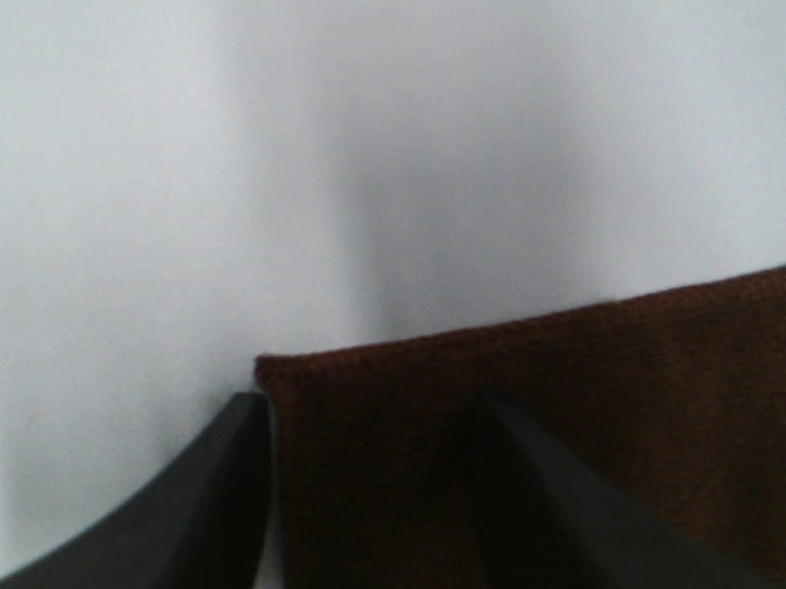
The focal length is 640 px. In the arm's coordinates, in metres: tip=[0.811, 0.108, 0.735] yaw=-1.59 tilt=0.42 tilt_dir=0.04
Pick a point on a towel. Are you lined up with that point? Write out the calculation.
Towel: pixel (632, 403)
Spot straight below the gripper: (367, 435)
Offset right in the image ≈ 0.051 m
Offset up in the image ≈ 0.007 m
Image right, in the arm's axes = (cos(yaw), sin(yaw)) = (cos(-1.59), sin(-1.59)) = (-0.019, -1.000)
Image up, in the arm's axes = (-sin(yaw), cos(yaw)) = (1.000, -0.019)
Move = offset right × image right + offset up × image up = 0.051 × (-0.019, -1.000) + 0.007 × (1.000, -0.019) = (0.006, -0.051) m
Goal = tip + move = (0.811, 0.108) + (0.006, -0.051) = (0.817, 0.057) m
Distance to move = √(0.006² + (-0.051)²) = 0.051 m
Lined up (within 0.02 m)? 0.051 ≥ 0.02, so no
